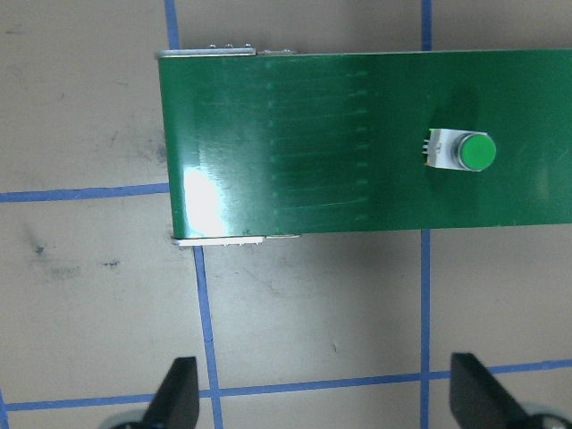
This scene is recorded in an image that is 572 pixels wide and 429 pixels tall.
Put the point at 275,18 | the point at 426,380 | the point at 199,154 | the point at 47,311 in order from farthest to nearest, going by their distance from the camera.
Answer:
1. the point at 426,380
2. the point at 47,311
3. the point at 275,18
4. the point at 199,154

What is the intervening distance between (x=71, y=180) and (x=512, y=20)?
18.26 inches

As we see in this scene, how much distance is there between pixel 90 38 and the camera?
38.8 cm

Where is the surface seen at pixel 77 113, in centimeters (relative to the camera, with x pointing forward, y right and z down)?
(40.1, -20.8, -9.5)

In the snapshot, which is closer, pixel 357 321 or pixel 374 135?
pixel 374 135

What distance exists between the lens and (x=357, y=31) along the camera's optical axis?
39.7 centimetres

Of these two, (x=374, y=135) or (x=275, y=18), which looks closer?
(x=374, y=135)

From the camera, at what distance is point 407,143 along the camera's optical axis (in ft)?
1.157

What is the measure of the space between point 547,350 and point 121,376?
1.586 ft

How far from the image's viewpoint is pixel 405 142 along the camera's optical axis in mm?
353

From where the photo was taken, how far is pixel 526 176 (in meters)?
0.363

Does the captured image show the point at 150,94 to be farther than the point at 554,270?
No

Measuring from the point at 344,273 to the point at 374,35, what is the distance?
0.793 feet

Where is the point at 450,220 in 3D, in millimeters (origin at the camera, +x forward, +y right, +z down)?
(365, 141, 7)

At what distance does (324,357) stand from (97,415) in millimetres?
266

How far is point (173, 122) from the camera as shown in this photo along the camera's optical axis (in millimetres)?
342

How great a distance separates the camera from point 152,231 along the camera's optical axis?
0.428 meters

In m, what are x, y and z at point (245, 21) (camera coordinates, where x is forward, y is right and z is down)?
(0.391, -0.043, -0.181)

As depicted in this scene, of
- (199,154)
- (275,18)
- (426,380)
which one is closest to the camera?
(199,154)

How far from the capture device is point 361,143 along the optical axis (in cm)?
35.1

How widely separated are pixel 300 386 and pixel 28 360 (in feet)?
0.990

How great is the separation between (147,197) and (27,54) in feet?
0.566

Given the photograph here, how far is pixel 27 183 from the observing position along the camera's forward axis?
413 mm
